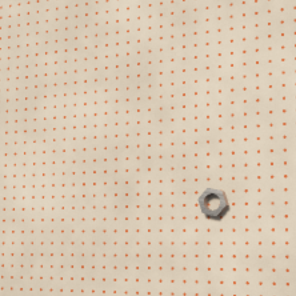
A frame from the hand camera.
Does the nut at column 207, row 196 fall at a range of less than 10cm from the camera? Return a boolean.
False
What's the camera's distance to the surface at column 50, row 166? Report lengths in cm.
Around 35.0cm
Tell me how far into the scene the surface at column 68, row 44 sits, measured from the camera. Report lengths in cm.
Around 36.1cm
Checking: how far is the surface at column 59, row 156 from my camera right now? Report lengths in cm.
Around 34.8cm
